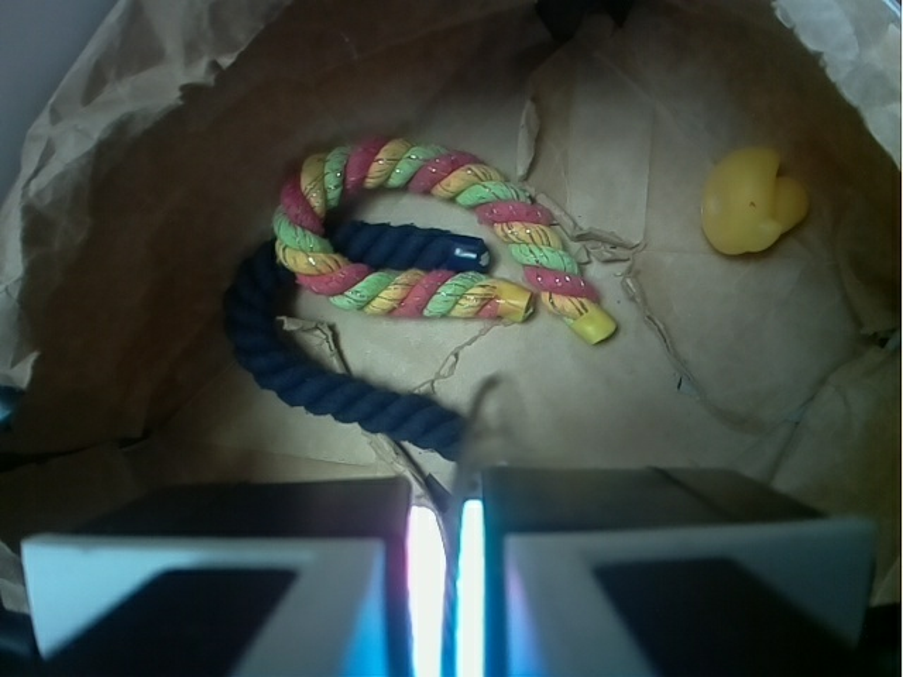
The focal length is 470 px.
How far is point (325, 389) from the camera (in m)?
0.17
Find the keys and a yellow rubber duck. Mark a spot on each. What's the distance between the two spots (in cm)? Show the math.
Keys: pixel (484, 412), depth ~ 18.2 cm
Yellow rubber duck: pixel (754, 200), depth ~ 14.0 cm
Gap across the image ~ 10.8 cm
Depth gap = 18.2 - 14.0 = 4.2 cm
Total distance = sqrt(gap across the image**2 + depth gap**2) = sqrt(10.8**2 + 4.2**2) = 11.6 cm
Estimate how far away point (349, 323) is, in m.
0.19
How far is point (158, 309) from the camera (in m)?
0.17
